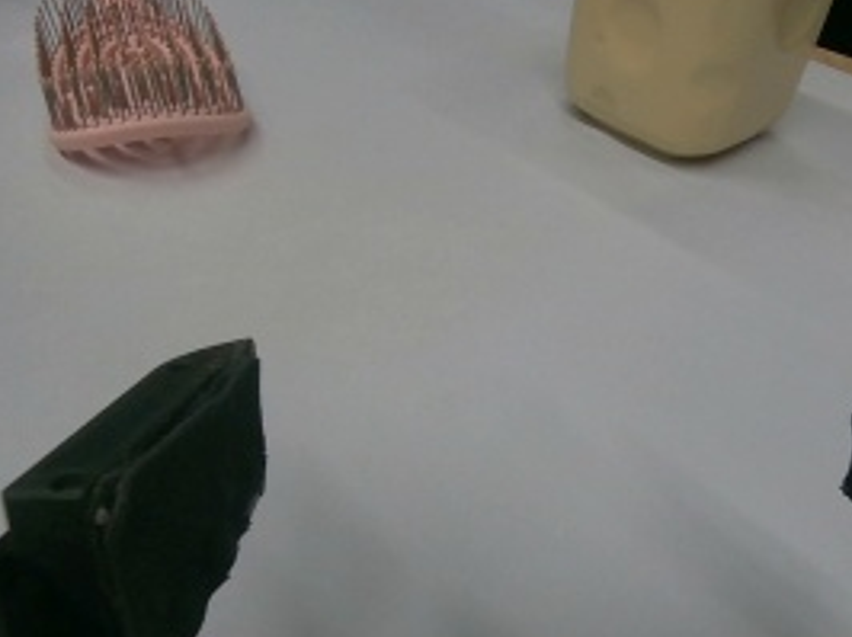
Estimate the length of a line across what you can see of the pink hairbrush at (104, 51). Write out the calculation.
Actual span ≈ 6.9 cm
Edges: (41, 58), (219, 39)
Apparent span = sqrt((219 - 41)^2 + (58 - 39)^2) = 179 px
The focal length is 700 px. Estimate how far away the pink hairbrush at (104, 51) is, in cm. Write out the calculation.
Depth = focal length * actual span / apparent span = 700 * 6.9 / 179 = 27.0 cm
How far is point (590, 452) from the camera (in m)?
0.173
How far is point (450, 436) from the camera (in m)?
0.173
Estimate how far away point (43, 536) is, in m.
0.060
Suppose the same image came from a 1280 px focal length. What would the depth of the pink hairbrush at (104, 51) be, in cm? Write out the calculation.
Depth = focal length * actual span / apparent span = 1280 * 6.9 / 179 = 49.3 cm
